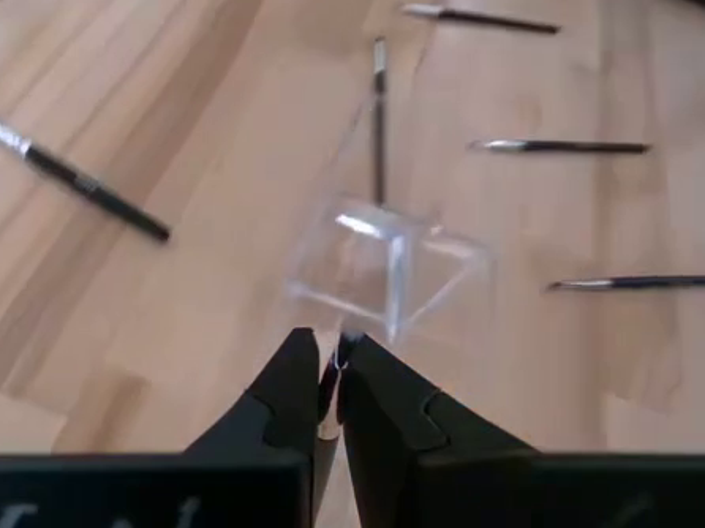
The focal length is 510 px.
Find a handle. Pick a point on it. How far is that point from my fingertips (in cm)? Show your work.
Where the fingertips would meet: pixel (329, 356), depth ≈ 11.0 cm
Handle: pixel (82, 184), depth ≈ 25.3 cm
Ahead = object depth − fingertip depth = 25.3 − 11.0 = 14.3 cm
Right of the fingertips ≈ -10.9 cm
Down from the fingertips ≈ -6.0 cm
Distance = √(ahead² + right² + down²) = √(14.3² + (-10.9)² + (-6.0)²) = 19.0 cm
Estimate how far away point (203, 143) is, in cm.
28.4
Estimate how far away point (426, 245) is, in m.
0.280
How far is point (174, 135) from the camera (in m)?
0.283
